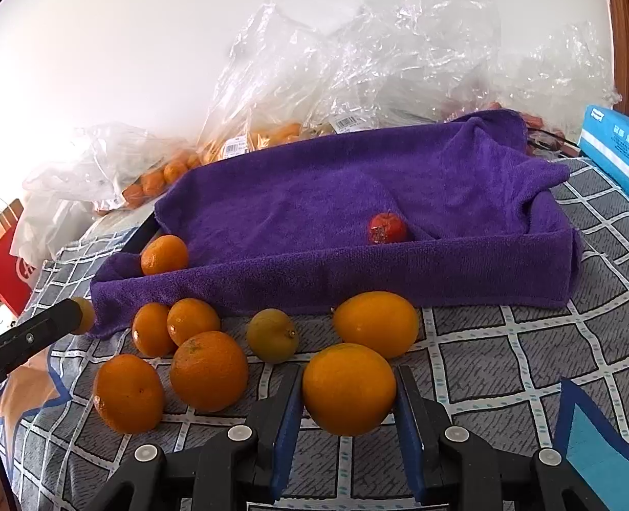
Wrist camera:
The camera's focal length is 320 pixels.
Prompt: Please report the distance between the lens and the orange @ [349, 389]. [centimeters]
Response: 9.2 centimeters.

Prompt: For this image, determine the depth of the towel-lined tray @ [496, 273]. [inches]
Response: 5.4 inches.

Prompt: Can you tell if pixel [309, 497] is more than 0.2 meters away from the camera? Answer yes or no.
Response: No.

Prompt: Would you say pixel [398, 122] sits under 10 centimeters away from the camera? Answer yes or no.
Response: No.

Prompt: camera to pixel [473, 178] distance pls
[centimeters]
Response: 24.2 centimeters.

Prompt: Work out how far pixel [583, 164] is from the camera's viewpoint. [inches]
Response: 8.4 inches.

